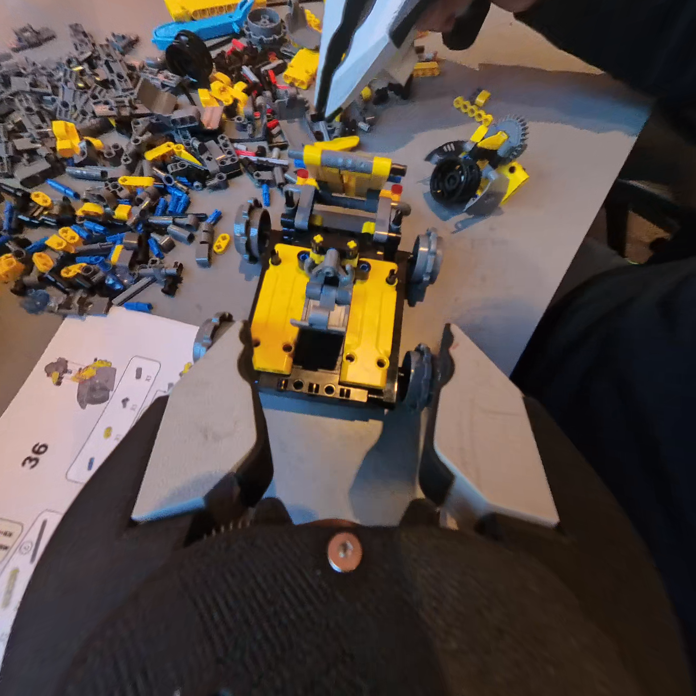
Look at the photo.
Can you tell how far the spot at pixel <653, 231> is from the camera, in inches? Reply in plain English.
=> In this image, the depth of the spot at pixel <653, 231> is roughly 43.9in.
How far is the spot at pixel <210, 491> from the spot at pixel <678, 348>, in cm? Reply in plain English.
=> A string stretched from the spot at pixel <210, 491> to the spot at pixel <678, 348> would measure 25.4cm.
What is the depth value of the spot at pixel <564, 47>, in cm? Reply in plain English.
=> From the lens, the spot at pixel <564, 47> is about 25.4cm away.
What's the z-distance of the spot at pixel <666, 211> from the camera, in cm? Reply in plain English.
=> From where the picture was taken, the spot at pixel <666, 211> is about 31.3cm away.
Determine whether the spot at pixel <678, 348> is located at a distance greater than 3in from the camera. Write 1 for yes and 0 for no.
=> 1
